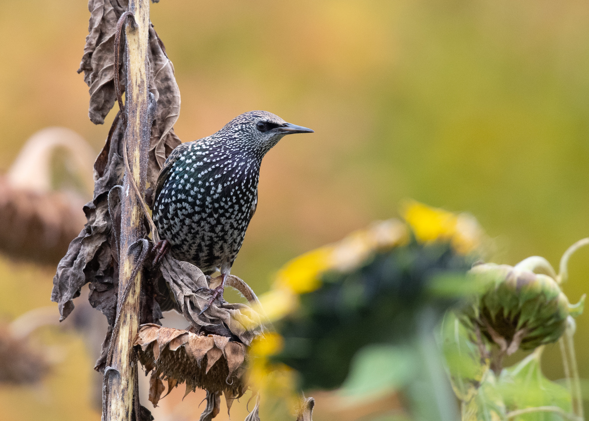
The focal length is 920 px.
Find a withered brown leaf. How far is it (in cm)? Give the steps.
Location: (199, 298)
Endpoints: (160, 266), (252, 338)
Span in pixels = sqrt((252 - 160)^2 + (338 - 266)^2) = 117 px
Real span ≈ 8.6 cm
Distance = focal length * real span / span in pixels = 920 * 8.6 / 117 = 67.6 cm
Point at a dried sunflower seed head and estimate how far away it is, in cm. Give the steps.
Location: (191, 361)
Endpoints: (136, 347), (243, 373)
Span in pixels = sqrt((243 - 136)^2 + (373 - 347)^2) = 110 px
Real span ≈ 7.6 cm
Distance = focal length * real span / span in pixels = 920 * 7.6 / 110 = 63.6 cm
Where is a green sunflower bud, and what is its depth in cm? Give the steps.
Location: (519, 308)
Endpoints: (477, 298), (578, 314)
Span in pixels = sqrt((578 - 477)^2 + (314 - 298)^2) = 102 px
Real span ≈ 7.2 cm
Distance = focal length * real span / span in pixels = 920 * 7.2 / 102 = 64.9 cm
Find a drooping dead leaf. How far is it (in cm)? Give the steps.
Location: (101, 248)
Endpoints: (97, 368), (115, 118)
Span in pixels = sqrt((115 - 97)^2 + (368 - 118)^2) = 251 px
Real span ≈ 19.6 cm
Distance = focal length * real span / span in pixels = 920 * 19.6 / 251 = 71.8 cm
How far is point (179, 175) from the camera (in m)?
0.841
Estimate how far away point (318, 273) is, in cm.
49.4
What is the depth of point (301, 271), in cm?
50.1
